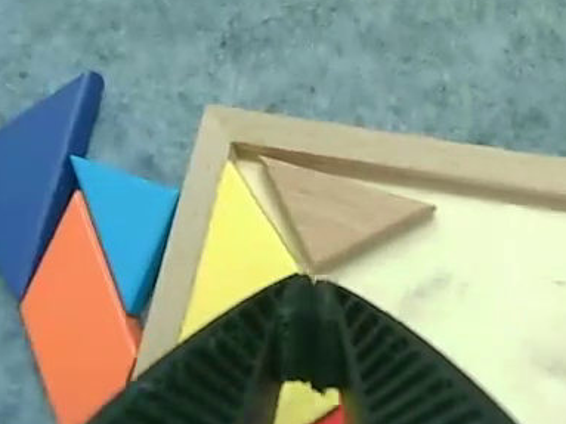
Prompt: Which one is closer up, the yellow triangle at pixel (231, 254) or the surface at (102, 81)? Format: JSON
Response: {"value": "yellow triangle at pixel (231, 254)"}

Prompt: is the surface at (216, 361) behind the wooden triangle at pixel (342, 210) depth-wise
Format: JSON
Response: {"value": false}

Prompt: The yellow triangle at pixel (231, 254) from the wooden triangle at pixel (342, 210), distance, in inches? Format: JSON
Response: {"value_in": 1.2}

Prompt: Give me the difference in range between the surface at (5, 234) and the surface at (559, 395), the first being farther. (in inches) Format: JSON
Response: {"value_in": 1.3}

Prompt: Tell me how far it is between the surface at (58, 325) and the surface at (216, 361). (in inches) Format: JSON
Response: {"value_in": 3.6}

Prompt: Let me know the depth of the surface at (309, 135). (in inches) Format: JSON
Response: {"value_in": 7.0}

